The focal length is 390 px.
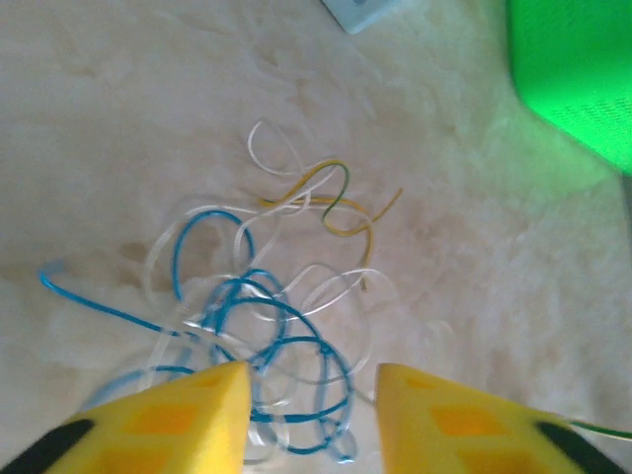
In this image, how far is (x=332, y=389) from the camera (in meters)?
0.192

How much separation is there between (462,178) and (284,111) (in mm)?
154

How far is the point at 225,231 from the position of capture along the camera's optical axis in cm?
16.9

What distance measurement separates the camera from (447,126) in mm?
280

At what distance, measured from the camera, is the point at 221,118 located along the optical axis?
174mm

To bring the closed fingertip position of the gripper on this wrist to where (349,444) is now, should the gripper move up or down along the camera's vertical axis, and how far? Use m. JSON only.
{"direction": "down", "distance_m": 0.069}

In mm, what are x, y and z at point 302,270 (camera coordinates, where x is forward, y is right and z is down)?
(191, -3, 15)

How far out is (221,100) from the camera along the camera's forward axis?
175 millimetres

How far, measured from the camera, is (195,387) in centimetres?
7.7

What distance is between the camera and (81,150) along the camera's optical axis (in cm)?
14.0

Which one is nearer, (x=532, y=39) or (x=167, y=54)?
(x=167, y=54)

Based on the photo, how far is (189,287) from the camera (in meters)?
0.157

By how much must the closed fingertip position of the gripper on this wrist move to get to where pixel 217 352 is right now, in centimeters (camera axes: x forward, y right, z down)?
(6.7, -3.9, 1.2)

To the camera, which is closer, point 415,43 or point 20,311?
point 20,311

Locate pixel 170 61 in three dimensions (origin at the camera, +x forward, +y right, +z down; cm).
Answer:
(16.3, -5.9, -7.6)

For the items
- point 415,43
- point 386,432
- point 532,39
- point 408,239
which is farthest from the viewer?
point 532,39

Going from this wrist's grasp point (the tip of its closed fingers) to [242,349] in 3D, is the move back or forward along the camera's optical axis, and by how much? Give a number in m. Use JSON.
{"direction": "forward", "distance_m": 0.074}

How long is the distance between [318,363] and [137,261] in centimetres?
9.7

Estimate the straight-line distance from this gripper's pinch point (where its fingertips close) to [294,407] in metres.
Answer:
0.096

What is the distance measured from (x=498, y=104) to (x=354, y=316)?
0.242m

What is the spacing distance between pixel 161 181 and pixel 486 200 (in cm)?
24.3

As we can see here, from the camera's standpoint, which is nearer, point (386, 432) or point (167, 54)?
point (386, 432)

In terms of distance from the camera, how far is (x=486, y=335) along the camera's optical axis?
278mm

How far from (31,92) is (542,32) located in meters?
0.364

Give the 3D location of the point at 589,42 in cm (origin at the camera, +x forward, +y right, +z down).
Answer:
(28.3, 20.6, -14.5)

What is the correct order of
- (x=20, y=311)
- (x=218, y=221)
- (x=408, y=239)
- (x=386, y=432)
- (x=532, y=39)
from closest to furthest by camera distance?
(x=386, y=432) < (x=20, y=311) < (x=218, y=221) < (x=408, y=239) < (x=532, y=39)

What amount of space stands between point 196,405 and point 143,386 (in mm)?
86
